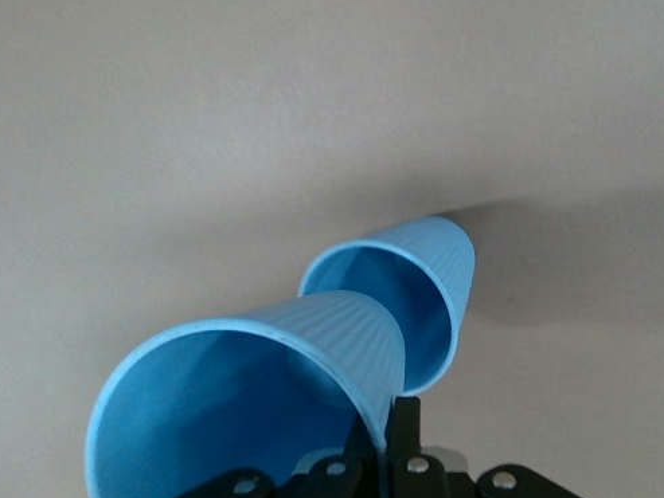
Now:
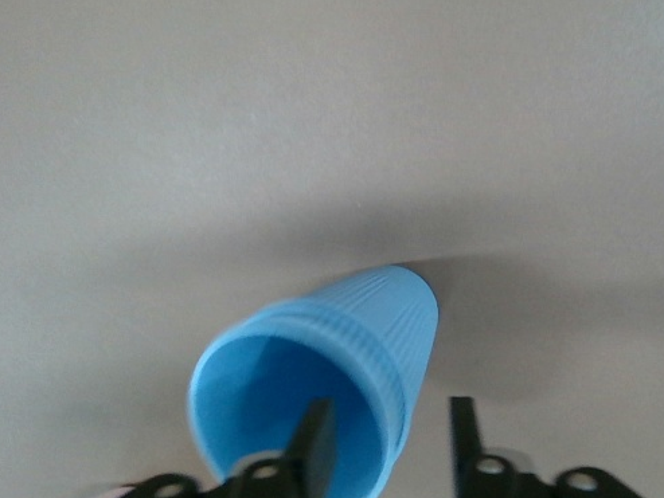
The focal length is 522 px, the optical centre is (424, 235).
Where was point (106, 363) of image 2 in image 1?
[185, 320]
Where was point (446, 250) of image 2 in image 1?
[479, 199]
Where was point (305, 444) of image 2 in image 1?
on the gripper
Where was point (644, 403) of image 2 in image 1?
[663, 324]
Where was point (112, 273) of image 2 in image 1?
[184, 240]
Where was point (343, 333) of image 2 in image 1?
moved
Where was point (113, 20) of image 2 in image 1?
[170, 15]
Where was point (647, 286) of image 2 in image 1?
[661, 219]
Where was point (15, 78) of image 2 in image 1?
[88, 74]
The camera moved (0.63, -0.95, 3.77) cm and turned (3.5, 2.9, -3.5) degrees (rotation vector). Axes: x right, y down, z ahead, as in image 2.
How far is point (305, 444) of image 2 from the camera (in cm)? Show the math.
Same point in image 1: it moves with the camera, so can't triangulate
Depth by eye ≈ 13.1 cm
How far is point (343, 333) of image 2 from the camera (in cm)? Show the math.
Same point in image 1: it moved, so can't triangulate
Depth by eye ≈ 17.1 cm
